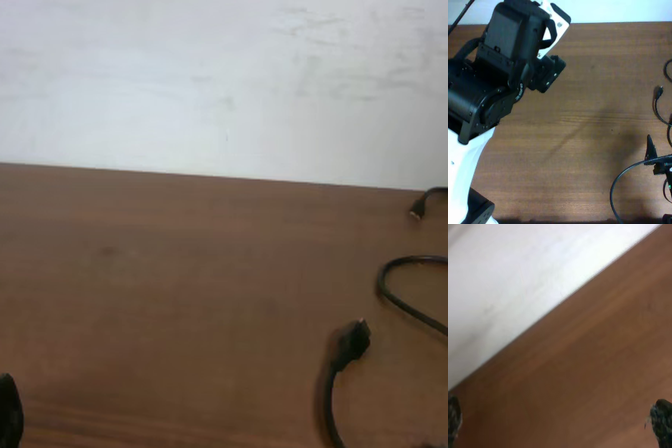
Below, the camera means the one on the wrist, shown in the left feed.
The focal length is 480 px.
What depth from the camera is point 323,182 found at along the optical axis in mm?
623

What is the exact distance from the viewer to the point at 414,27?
0.519m

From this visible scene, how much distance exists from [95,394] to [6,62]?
472 mm

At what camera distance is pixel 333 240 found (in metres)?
0.496

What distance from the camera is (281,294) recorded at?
41.3 centimetres

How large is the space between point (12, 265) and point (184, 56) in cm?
30.6

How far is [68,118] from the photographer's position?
0.639m

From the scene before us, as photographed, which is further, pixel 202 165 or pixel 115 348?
pixel 202 165

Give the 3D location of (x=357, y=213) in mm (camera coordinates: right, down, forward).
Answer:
(157, -12, 547)

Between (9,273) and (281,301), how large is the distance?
24.6 centimetres

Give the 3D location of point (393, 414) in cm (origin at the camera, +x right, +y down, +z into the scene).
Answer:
(10.9, 12.3, 29.9)

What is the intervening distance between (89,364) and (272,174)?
1.206 feet

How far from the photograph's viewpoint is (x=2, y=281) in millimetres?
432

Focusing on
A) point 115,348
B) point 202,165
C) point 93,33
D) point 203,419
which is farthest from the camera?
point 202,165

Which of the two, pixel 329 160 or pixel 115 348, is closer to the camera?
pixel 115 348

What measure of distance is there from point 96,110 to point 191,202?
7.17 inches

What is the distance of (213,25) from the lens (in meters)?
0.554

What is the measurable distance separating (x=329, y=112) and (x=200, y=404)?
0.398 metres

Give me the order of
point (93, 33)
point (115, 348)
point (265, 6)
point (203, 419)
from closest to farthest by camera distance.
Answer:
1. point (203, 419)
2. point (115, 348)
3. point (265, 6)
4. point (93, 33)

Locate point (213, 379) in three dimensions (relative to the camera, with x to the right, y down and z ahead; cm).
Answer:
(-0.6, 10.7, 32.9)

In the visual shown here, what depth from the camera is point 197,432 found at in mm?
290

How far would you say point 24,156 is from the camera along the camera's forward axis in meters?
0.676

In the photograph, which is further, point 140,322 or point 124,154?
point 124,154
